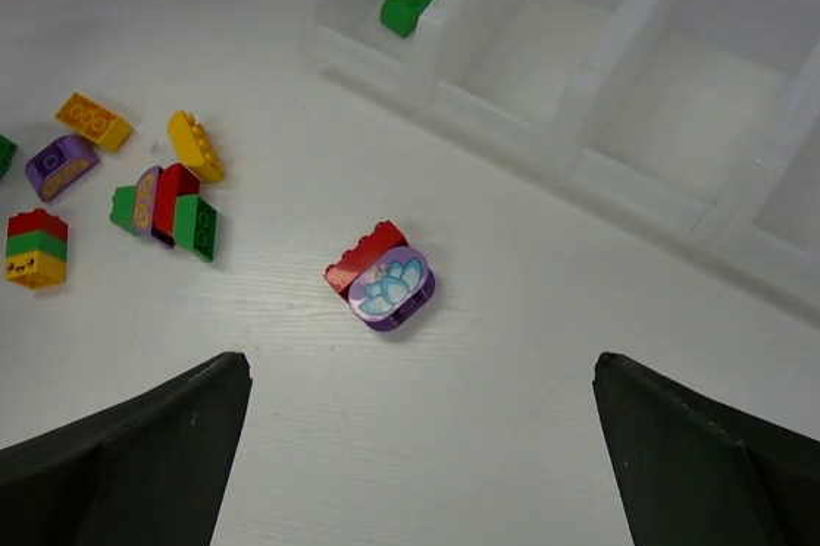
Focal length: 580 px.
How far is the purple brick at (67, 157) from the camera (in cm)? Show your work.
Real size ≈ 6.1 cm
Edges: (32, 186), (87, 142)
Apparent size = √((87 - 32)² + (186 - 142)²) = 70 px
Depth = focal length × real size / apparent size = 580 × 6.1 / 70 = 50.5 cm
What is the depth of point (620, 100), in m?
0.44
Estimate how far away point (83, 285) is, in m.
0.49
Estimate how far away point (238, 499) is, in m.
0.41
